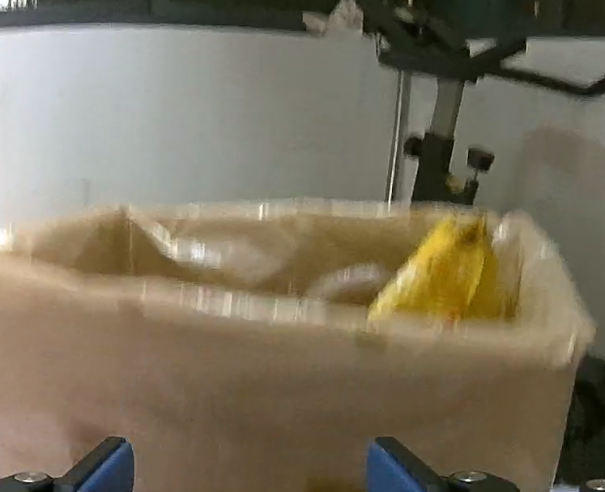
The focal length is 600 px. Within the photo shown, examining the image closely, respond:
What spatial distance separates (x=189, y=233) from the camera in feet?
1.356

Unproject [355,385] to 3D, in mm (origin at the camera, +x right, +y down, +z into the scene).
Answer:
(17, 45, 194)

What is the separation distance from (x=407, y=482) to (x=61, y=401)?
7.14 inches

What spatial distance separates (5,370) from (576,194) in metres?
1.255

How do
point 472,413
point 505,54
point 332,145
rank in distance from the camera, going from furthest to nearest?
point 332,145
point 505,54
point 472,413

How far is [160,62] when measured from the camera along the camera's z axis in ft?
4.175

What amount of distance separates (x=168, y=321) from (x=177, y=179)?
116.0 centimetres

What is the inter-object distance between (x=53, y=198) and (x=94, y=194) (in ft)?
0.294

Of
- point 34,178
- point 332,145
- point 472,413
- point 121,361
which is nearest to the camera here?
point 472,413

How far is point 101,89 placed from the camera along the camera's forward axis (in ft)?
3.952

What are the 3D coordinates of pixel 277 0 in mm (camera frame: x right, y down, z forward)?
(-57, -663, 1553)

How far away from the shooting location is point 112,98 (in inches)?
48.06

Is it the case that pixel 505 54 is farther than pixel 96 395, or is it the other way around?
pixel 505 54

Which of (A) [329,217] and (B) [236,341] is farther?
(A) [329,217]

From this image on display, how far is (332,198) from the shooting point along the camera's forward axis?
5.155 ft

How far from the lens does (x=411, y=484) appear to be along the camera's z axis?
0.102 metres

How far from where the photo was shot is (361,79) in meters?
1.587

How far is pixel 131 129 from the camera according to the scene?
4.120 ft

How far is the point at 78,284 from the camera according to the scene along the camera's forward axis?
0.730 feet

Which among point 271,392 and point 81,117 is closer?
point 271,392

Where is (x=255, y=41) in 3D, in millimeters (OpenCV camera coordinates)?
(-104, -489, 1399)

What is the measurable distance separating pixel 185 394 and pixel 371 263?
0.192m

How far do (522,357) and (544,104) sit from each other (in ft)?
4.137
